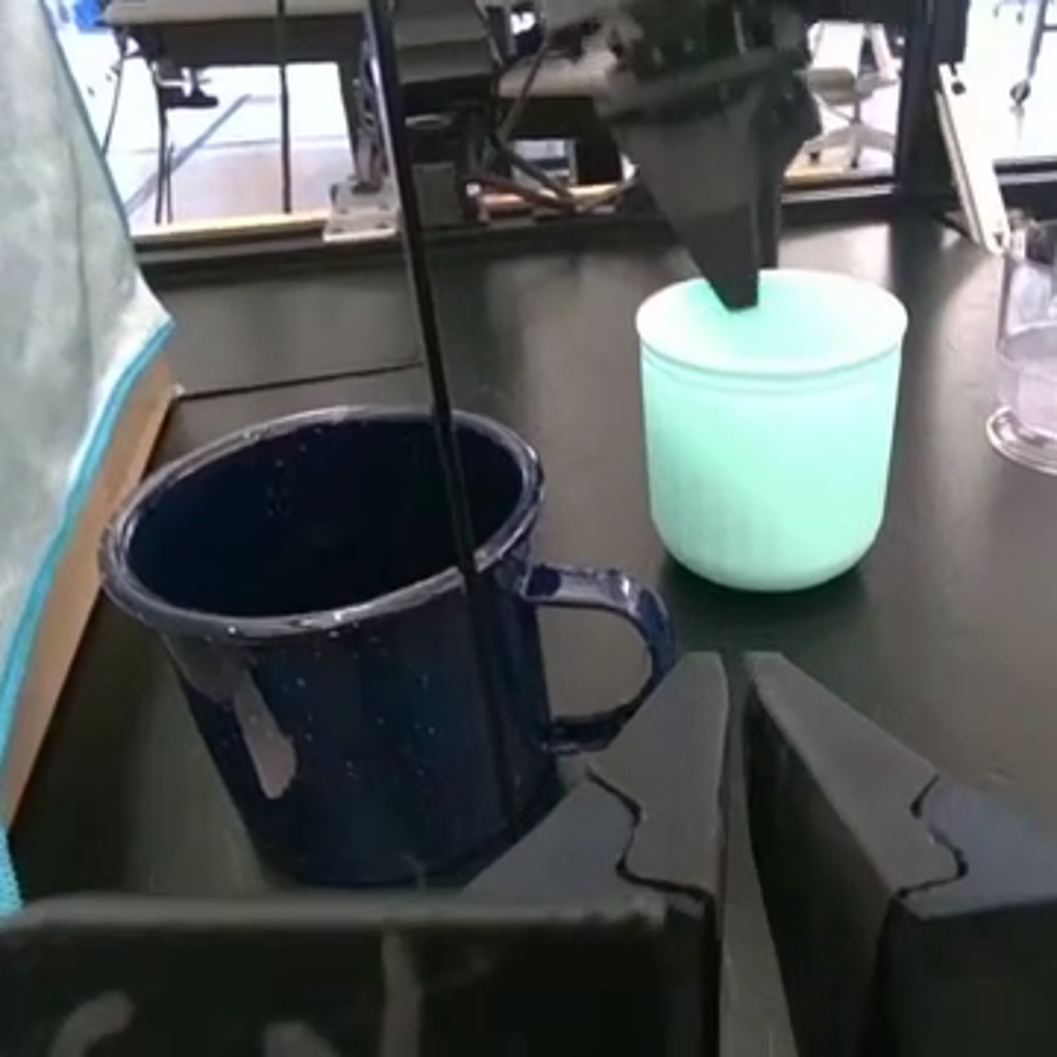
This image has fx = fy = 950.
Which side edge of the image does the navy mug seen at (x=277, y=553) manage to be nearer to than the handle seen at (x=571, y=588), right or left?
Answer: Left
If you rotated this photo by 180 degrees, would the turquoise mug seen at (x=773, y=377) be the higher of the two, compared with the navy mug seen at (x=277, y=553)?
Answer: No
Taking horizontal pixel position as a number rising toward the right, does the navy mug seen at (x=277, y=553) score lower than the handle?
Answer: Yes
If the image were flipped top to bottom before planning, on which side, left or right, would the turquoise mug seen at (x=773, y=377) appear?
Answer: Right
